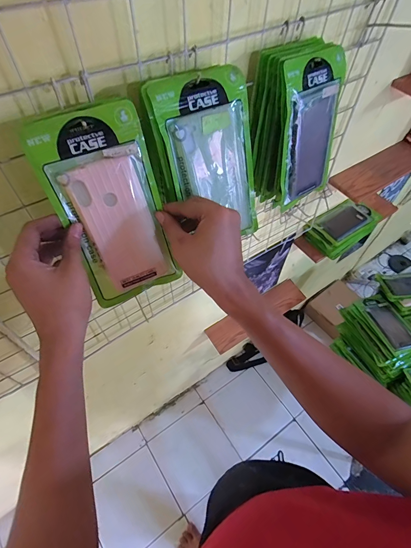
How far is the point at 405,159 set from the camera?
0.914 metres

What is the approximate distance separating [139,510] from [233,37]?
1452 millimetres

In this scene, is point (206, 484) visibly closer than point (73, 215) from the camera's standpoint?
No

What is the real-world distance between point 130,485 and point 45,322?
1212mm

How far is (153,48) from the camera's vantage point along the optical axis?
13.06 inches

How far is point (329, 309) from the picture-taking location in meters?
1.595

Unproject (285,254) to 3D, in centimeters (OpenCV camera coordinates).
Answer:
(25.5, -6.2, 98.4)

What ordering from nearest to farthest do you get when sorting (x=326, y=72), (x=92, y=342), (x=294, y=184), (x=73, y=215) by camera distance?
(x=73, y=215), (x=326, y=72), (x=294, y=184), (x=92, y=342)

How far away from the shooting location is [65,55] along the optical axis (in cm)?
29.1

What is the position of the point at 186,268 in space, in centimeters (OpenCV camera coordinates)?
(-2.0, -0.6, 32.9)

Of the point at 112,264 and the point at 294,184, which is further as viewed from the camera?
the point at 294,184

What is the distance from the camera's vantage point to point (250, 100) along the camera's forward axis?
44.1cm

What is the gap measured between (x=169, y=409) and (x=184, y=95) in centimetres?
135.3

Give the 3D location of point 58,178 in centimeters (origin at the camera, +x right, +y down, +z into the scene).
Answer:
(-14.8, -9.6, 30.8)

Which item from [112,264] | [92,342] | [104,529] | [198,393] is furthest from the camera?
[198,393]

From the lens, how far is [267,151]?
1.554 ft

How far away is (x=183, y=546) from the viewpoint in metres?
1.123

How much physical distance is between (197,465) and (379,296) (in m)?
0.966

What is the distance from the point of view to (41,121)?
29.3 cm

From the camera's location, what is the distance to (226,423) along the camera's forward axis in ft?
4.482

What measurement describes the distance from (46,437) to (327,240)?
0.811 meters

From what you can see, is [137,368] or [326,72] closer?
[326,72]

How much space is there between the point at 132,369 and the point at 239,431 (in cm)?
67.7
